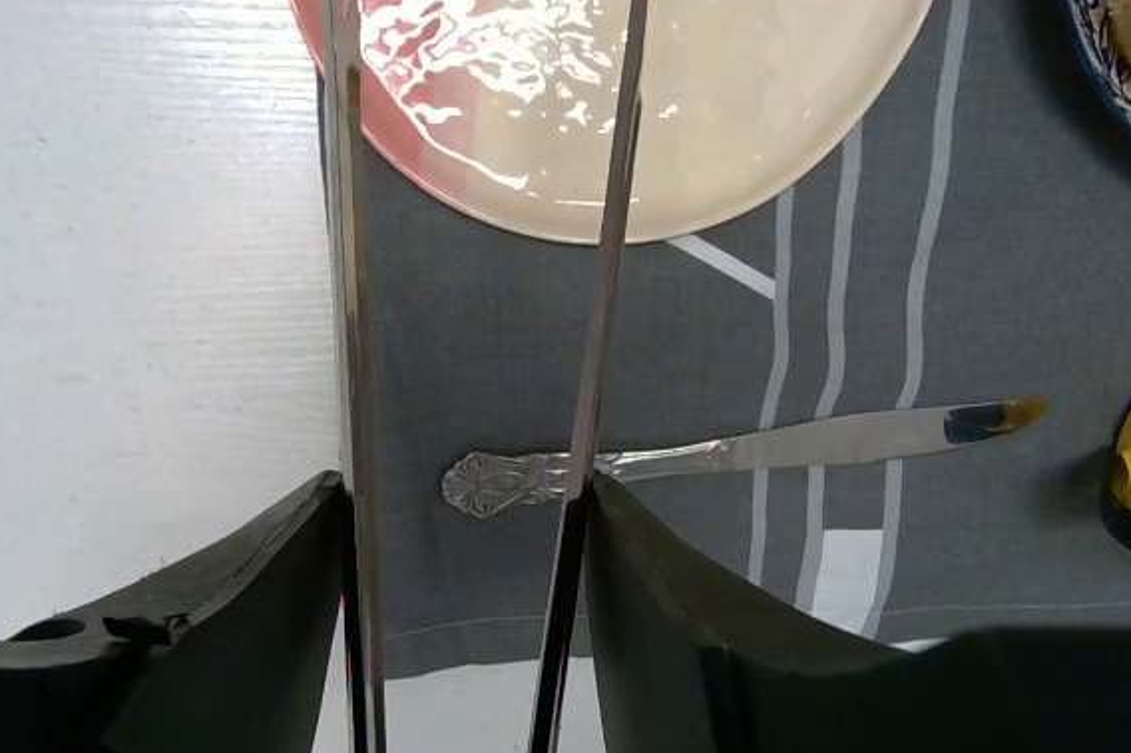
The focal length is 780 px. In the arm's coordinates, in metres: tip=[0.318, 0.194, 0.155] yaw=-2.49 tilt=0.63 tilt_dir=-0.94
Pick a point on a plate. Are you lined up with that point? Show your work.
Plate: pixel (757, 96)
Spot straight below the gripper: (476, 354)
Offset right in the image ≈ 0.092 m
Offset up in the image ≈ 0.088 m
Image right, in the arm's axes = (cos(yaw), sin(yaw)) = (cos(-2.49), sin(-2.49)) = (-0.795, -0.606)
Image up, in the arm's axes = (-sin(yaw), cos(yaw)) = (0.606, -0.795)
Move = offset right × image right + offset up × image up = 0.092 × (-0.795, -0.606) + 0.088 × (0.606, -0.795) = (-0.020, -0.126) m
New position = tip + move = (0.318, 0.194) + (-0.020, -0.126) = (0.298, 0.068) m
Length of the move = √((-0.020)² + (-0.126)²) = 0.128 m
Lined up (within 0.02 m)? 0.128 ≥ 0.02, so no
